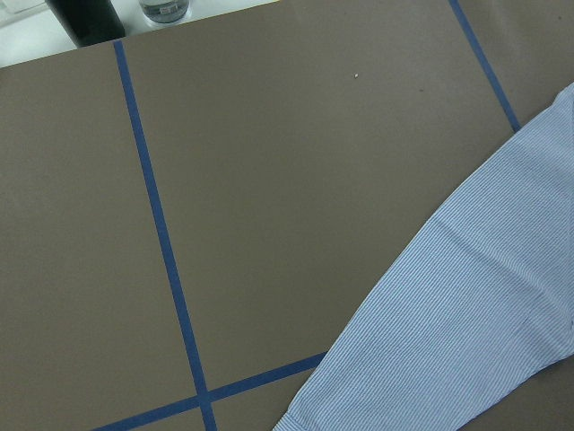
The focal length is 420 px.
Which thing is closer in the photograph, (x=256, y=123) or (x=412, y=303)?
(x=412, y=303)

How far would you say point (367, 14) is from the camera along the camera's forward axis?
50.1 cm

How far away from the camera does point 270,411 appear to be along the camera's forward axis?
38.2 centimetres

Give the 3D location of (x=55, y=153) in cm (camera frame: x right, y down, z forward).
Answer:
(-24.7, -6.8, 44.3)

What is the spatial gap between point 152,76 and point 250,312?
0.934 ft

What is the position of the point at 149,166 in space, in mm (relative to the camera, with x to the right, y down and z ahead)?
(-146, -54, 442)

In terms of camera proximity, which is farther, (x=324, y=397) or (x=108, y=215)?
(x=108, y=215)

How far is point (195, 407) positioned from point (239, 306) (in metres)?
0.098

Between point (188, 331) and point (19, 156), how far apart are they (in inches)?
10.27

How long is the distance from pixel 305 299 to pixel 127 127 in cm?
26.5

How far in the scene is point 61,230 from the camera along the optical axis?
0.421 meters

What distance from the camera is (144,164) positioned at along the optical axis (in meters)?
0.443

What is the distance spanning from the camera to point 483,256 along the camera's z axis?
42.0cm

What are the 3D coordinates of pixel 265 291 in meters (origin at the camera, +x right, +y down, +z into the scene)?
(-0.021, 0.072, 0.411)

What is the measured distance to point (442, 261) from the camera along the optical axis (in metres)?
0.424

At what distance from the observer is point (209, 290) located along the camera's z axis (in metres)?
0.409

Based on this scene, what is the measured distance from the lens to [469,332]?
40.5 cm

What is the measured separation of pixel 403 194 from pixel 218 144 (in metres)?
0.205

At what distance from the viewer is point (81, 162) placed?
44.2 cm

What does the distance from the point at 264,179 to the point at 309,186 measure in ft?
0.161

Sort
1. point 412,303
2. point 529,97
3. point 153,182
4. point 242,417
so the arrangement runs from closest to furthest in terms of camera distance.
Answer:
point 242,417 < point 412,303 < point 153,182 < point 529,97

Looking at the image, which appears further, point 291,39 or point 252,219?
point 291,39

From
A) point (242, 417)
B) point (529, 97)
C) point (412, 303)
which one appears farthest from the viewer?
point (529, 97)
